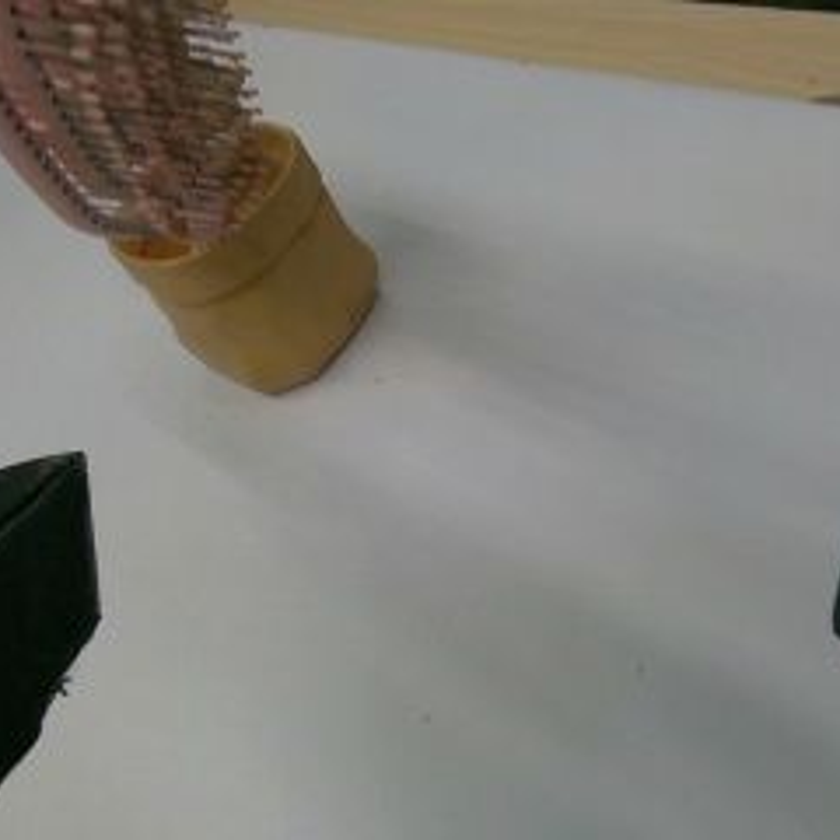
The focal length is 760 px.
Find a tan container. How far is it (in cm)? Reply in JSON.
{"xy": [267, 295], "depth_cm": 26.6}
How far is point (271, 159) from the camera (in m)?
0.286
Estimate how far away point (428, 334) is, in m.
0.301
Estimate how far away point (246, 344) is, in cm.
27.9
